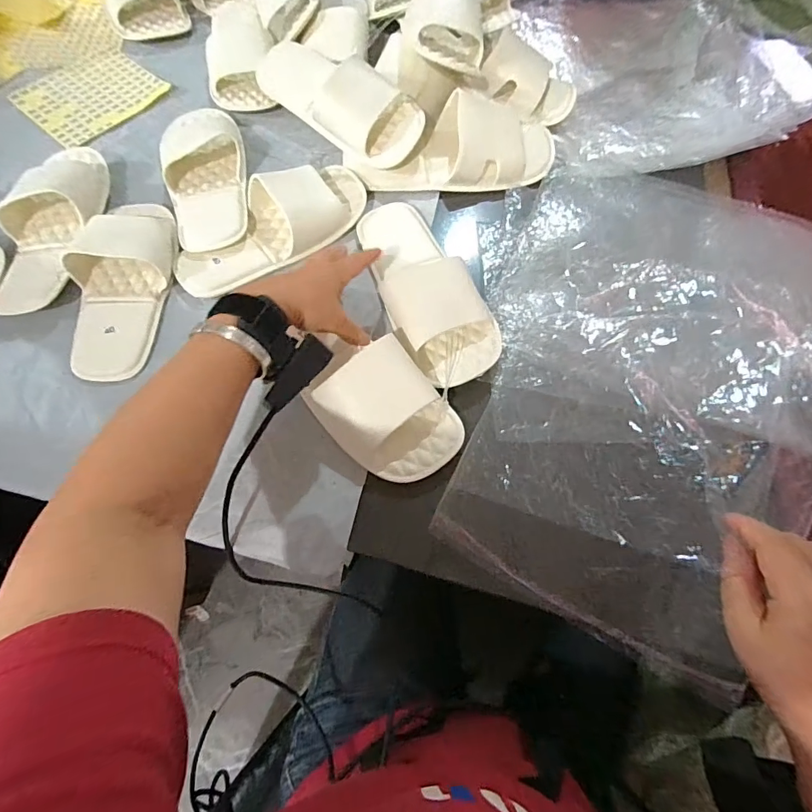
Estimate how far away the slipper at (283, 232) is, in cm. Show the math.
Edge pixels: (175, 278), (363, 185)
True size parallel to the image plane: about 24.1 cm
Apparent size = sqrt((363 - 175)^2 + (278 - 185)^2) = 210 px
Focal length: about 430 px
Depth = focal length * true size / apparent size = 430 * 24.1 / 210 = 49.3 cm
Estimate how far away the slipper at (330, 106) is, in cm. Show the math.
Edge pixels: (271, 48), (413, 151)
True size parallel to the image plane: about 22.1 cm
Apparent size = sqrt((413 - 271)^2 + (151 - 48)^2) = 175 px
Depth = focal length * true size / apparent size = 430 * 22.1 / 175 = 54.3 cm
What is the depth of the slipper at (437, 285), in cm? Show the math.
Edge pixels: (379, 206), (474, 379)
True size parallel to the image plane: about 22.0 cm
Apparent size = sqrt((474 - 379)^2 + (379 - 206)^2) = 197 px
Depth = focal length * true size / apparent size = 430 * 22.0 / 197 = 48.0 cm
